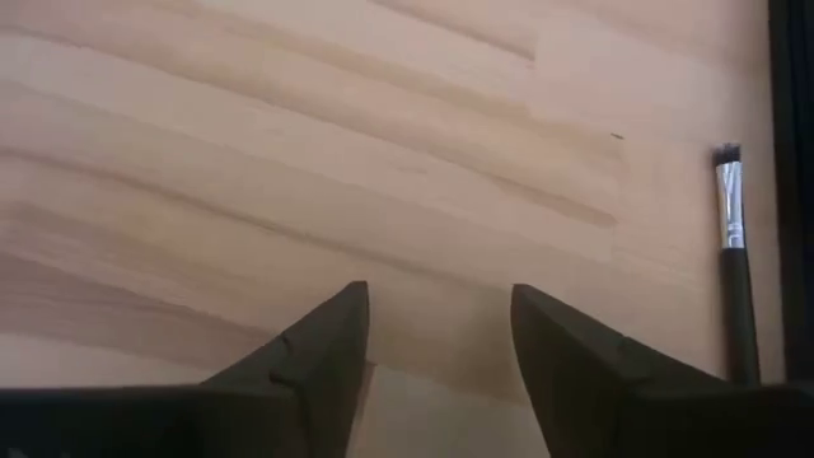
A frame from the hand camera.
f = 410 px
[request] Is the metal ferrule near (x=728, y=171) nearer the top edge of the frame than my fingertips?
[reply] Yes.
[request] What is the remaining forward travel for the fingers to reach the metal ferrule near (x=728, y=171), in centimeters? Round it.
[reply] 4 cm.
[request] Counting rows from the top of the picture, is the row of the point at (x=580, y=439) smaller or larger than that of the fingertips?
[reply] Larger.
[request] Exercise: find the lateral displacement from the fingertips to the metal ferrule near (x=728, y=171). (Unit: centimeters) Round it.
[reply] 10 cm to the right.
